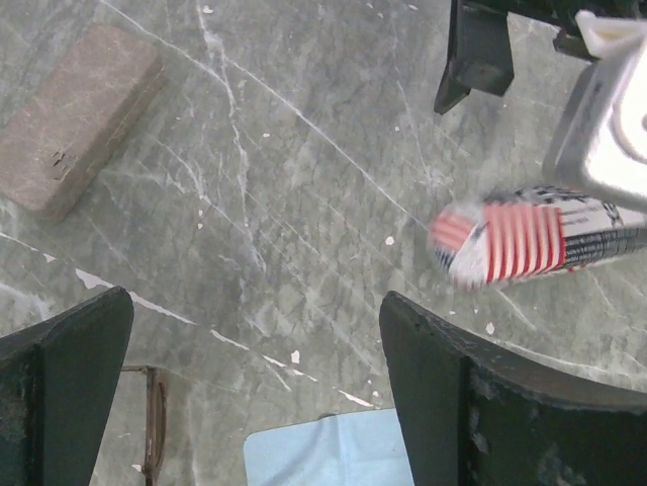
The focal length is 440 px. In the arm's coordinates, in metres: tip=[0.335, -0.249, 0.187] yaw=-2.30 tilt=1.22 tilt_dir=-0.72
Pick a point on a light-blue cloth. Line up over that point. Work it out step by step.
Light-blue cloth: at (342, 450)
Where the gripper would land: (263, 349)
Gap right in the image ~ 0.054 m
Gap up in the image ~ -0.065 m
Image right, in the arm's axes = (cos(yaw), sin(yaw)) = (cos(-2.30), sin(-2.30)) = (-0.666, -0.746)
Image up, in the arm's axes = (-sin(yaw), cos(yaw)) = (0.746, -0.666)
Move = gap right * image right + gap up * image up = 0.054 * (-0.666, -0.746) + (-0.065) * (0.746, -0.666) = (-0.084, 0.003) m
Target = tip + move = (0.335, -0.249) + (-0.084, 0.003) = (0.251, -0.246) m
Length of the move = sqrt((-0.084)**2 + 0.003**2) = 0.084 m
Already lined up (within 0.02 m)? 0.084 >= 0.02, so no
